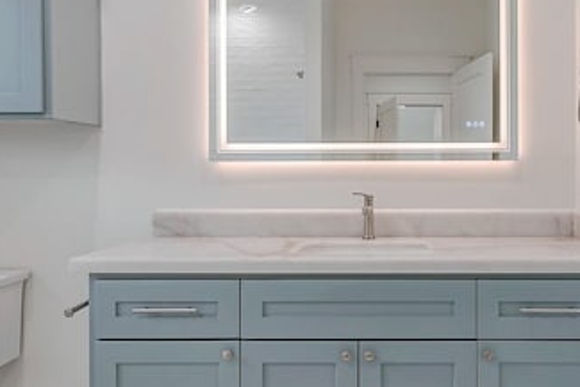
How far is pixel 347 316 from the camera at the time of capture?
2.11 m

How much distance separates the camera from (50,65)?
2.41m

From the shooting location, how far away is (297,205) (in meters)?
2.78

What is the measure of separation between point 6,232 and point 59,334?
1.42 feet

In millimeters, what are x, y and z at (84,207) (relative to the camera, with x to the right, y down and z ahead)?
(-766, 54, 2775)

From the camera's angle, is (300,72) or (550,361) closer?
(550,361)

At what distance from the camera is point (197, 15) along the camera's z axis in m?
2.77

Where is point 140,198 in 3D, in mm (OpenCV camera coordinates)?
(-558, 21, 2774)

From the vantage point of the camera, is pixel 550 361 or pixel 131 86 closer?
pixel 550 361

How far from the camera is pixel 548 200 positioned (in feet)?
9.03

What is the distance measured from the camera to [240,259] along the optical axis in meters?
2.10

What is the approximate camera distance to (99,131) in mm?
2768

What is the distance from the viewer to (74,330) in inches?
110

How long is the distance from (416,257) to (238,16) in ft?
3.93

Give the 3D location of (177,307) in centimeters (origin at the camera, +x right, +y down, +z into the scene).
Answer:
(-32, 33, 211)

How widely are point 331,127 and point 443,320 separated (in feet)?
3.08

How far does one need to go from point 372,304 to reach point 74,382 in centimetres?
132

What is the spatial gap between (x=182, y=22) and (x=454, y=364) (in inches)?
61.3

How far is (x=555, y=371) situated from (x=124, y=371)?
1.22 m

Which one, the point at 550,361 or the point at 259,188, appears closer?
the point at 550,361

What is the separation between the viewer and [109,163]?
277cm
